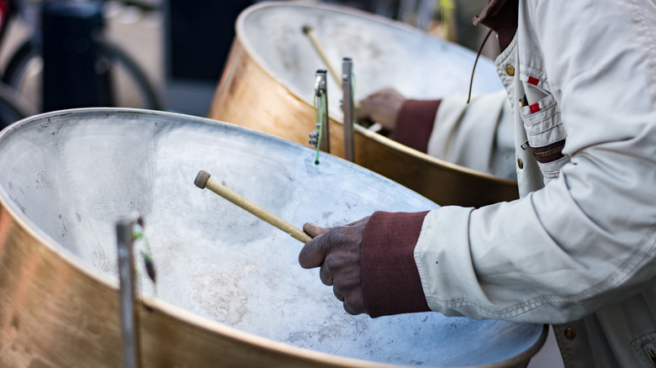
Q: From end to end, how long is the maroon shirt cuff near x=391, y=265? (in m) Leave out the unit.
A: 0.10
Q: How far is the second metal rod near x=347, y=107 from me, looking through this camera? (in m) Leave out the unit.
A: 1.41
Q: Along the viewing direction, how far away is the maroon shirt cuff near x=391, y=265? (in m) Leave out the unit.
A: 1.06
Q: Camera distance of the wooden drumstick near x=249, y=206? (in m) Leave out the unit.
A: 1.22
